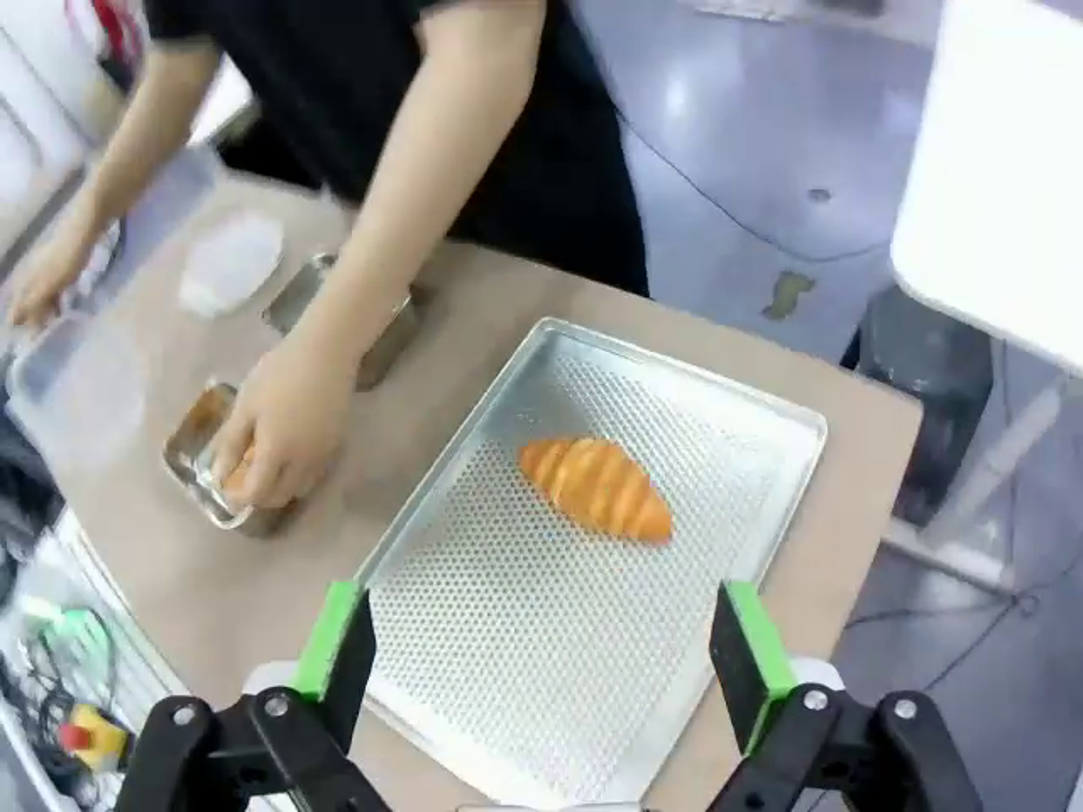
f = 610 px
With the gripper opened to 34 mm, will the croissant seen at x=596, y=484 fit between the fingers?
No
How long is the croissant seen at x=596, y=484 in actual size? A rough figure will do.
127 mm
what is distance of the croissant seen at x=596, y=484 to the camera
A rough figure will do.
483 mm
